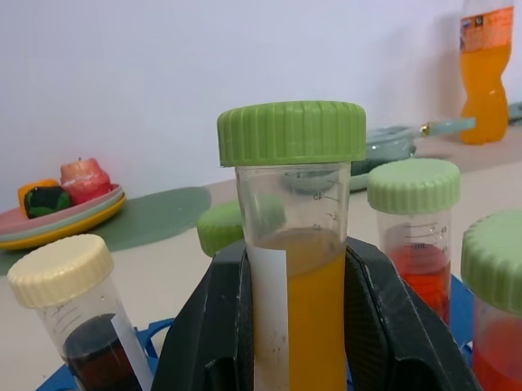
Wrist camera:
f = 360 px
Operator: I'd like the distance from the camera to the green ribbed cap near <301, 131>. Use meters.
Robot: 0.07
Operator: Width of the green ribbed cap near <301, 131> greater than 0.03 m? Write 1 for yes and 0 for no.
Robot: 0
